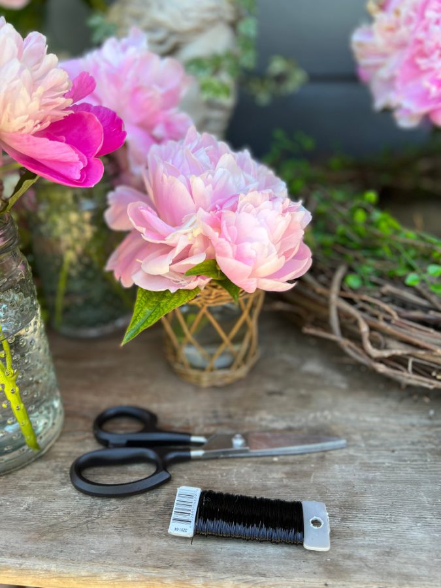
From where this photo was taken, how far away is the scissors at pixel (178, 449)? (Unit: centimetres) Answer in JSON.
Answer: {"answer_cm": 60.6}
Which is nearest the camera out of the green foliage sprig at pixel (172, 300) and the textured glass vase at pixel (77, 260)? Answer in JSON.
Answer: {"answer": "green foliage sprig"}
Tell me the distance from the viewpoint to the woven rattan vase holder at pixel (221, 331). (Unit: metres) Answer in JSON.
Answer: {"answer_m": 0.648}
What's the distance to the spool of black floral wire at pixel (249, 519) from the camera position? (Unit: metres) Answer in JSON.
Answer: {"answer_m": 0.542}
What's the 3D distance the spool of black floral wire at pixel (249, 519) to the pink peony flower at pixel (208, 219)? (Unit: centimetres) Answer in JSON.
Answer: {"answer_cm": 19.8}
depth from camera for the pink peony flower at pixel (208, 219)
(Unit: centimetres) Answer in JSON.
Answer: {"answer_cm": 55.1}
